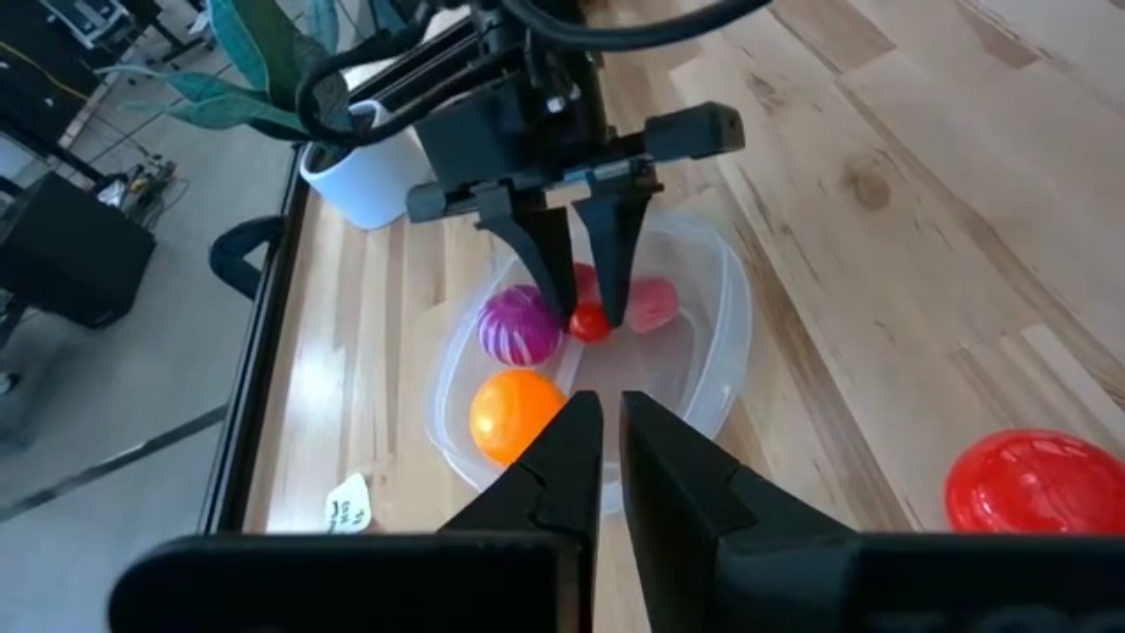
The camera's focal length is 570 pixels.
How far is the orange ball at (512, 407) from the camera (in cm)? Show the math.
Actual size ≈ 5.1 cm
Edges: (479, 446), (541, 374)
Size in the image = sqrt((541 - 479)^2 + (446 - 374)^2) = 95 px
Depth = focal length * actual size / size in the image = 570 * 5.1 / 95 = 30.6 cm
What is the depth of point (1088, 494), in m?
0.178
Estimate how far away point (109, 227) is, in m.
3.090
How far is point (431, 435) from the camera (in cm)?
35.9
